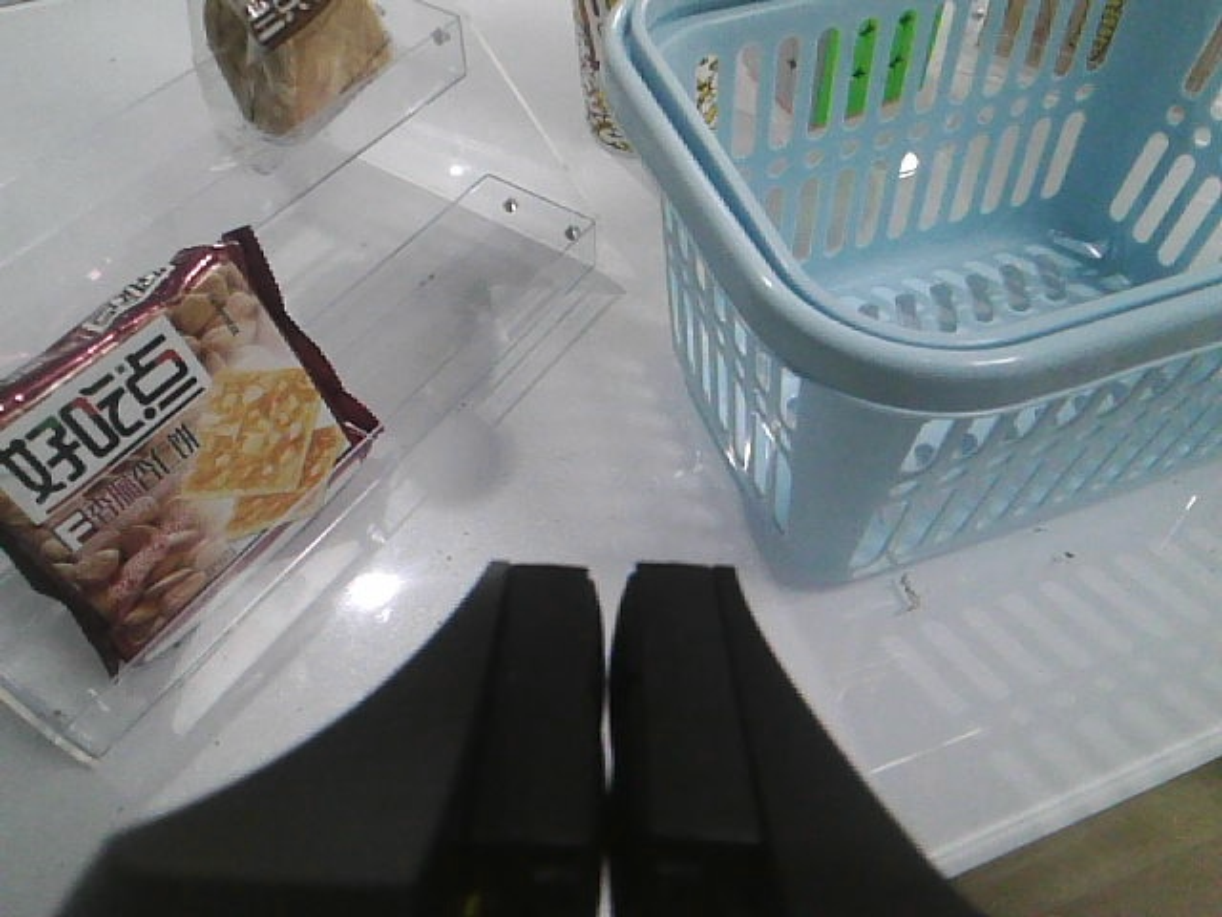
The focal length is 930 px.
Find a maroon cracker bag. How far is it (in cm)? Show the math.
Pixel: (184, 425)
Opposite edges: (78, 325), (245, 548)
Span in pixels = √((245 - 78)² + (548 - 325)²) = 279 px
Actual span ≈ 11.1 cm
Depth = focal length × actual span / span in pixels = 930 × 11.1 / 279 = 37.0 cm
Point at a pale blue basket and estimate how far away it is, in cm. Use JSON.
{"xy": [944, 211], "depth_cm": 50.6}
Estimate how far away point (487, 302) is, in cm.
52.7
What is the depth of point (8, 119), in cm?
64.5
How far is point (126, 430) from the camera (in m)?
0.35
